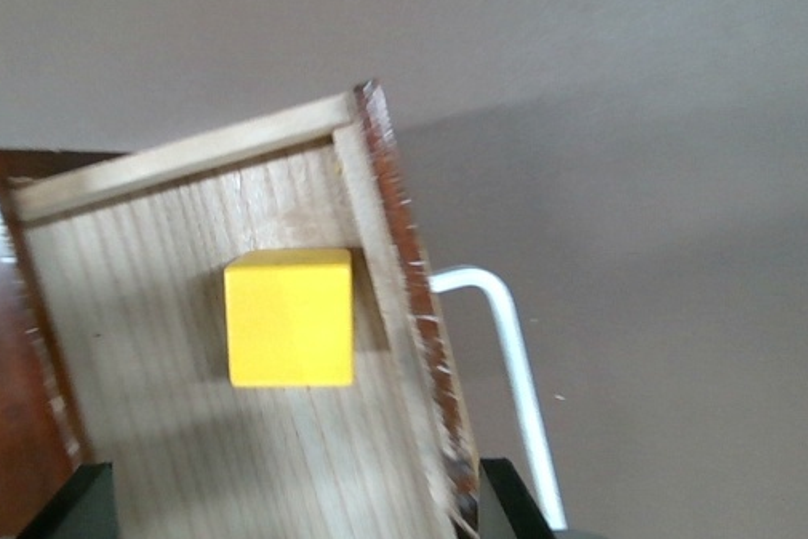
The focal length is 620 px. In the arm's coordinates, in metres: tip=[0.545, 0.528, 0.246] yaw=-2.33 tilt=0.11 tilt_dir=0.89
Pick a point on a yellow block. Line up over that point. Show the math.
Yellow block: pixel (287, 296)
Going straight down, the gripper lands at: (323, 397)
Gap right in the image ~ -0.011 m
Gap up in the image ~ 0.038 m
Image right, in the arm's axes = (cos(yaw), sin(yaw)) = (cos(-2.33), sin(-2.33)) = (-0.688, -0.725)
Image up, in the arm's axes = (-sin(yaw), cos(yaw)) = (0.725, -0.688)
Move = gap right * image right + gap up * image up = -0.011 * (-0.688, -0.725) + 0.038 * (0.725, -0.688) = (0.035, -0.018) m
New position = tip + move = (0.545, 0.528) + (0.035, -0.018) = (0.580, 0.510) m
Length of the move = sqrt(0.035**2 + (-0.018)**2) = 0.039 m
Lined up already (within 0.02 m)? 0.039 >= 0.02, so no
